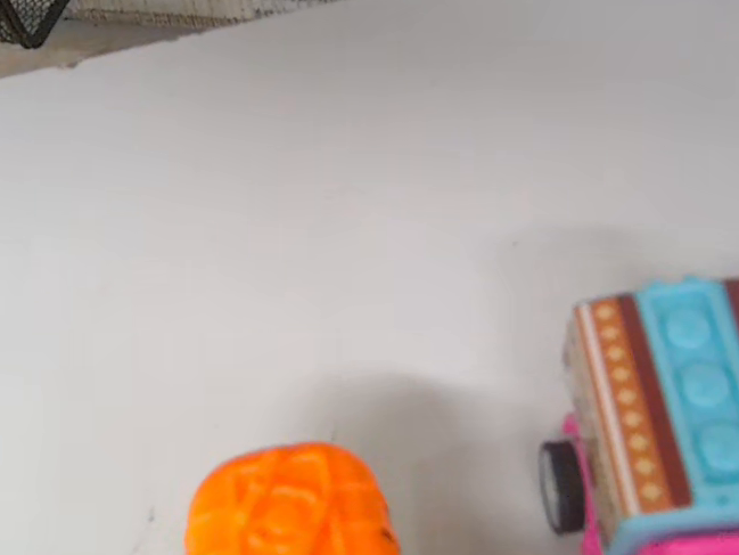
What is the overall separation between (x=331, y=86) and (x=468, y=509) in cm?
10.0

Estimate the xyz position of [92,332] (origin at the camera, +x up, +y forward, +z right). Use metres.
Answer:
(-0.011, 0.148, -0.055)

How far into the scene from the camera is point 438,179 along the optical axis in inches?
6.37

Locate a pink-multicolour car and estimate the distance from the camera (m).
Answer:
(711,529), 0.087 m

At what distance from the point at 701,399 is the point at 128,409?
9.5cm

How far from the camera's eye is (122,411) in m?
0.137

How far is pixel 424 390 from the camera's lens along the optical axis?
134 millimetres

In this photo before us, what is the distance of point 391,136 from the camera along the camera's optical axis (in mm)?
170

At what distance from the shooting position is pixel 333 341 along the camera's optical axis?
0.465ft

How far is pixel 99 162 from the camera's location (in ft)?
0.579

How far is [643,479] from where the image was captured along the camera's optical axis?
0.089 meters

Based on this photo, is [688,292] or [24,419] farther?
[24,419]

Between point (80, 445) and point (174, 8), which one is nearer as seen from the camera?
point (80, 445)

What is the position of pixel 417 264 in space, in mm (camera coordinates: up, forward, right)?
(2, 149, 8)

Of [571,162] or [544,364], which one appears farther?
[571,162]

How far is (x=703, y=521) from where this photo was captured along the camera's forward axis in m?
0.087

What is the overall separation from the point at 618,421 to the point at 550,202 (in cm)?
6.9

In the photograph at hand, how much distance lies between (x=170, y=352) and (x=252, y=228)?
0.101ft
